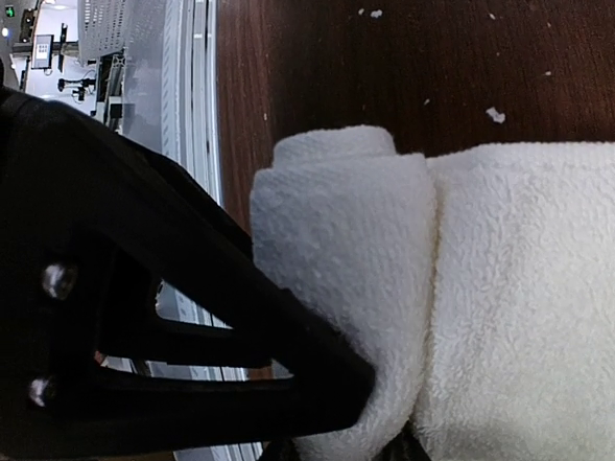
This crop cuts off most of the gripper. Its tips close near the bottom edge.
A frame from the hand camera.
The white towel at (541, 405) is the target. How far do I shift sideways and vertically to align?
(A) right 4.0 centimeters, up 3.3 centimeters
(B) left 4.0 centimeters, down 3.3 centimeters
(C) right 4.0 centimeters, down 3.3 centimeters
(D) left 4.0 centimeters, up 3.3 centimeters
A

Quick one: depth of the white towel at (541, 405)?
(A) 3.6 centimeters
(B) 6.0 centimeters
B

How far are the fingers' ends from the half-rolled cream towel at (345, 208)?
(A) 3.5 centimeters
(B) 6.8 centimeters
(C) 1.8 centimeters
B

